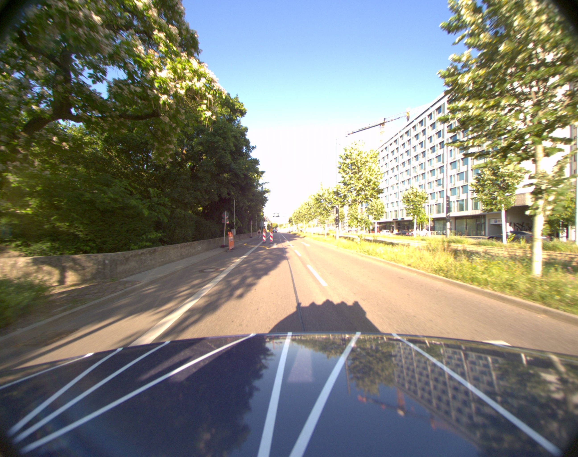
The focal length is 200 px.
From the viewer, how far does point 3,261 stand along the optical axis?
5.53m

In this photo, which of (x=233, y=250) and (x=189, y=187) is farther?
(x=233, y=250)

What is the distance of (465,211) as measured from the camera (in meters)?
40.5

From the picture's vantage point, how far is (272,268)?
861 centimetres

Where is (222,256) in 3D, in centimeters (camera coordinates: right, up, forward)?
(-427, -161, 1277)

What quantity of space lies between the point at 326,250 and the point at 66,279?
12699 millimetres

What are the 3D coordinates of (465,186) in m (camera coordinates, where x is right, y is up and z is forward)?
(35.88, 8.98, 41.64)

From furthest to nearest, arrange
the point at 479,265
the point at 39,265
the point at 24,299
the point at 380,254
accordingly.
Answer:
the point at 380,254 > the point at 479,265 > the point at 39,265 > the point at 24,299

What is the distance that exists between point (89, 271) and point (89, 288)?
468 mm

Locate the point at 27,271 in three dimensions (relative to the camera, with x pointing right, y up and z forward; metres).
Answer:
(-6.53, -1.01, 5.04)

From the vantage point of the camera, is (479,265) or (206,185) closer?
(479,265)

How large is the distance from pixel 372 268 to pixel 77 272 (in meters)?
9.25

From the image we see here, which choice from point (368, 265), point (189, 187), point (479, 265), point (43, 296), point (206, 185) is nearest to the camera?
point (43, 296)

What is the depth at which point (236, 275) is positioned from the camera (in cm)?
748

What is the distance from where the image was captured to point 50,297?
3.78m

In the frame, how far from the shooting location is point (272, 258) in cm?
1147

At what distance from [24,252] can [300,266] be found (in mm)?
8651

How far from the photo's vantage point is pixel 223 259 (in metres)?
11.5

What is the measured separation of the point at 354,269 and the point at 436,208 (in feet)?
172

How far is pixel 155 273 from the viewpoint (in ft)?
25.1

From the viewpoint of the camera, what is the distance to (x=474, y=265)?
5.76 m

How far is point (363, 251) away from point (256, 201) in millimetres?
22759

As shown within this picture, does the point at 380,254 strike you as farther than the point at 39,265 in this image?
Yes
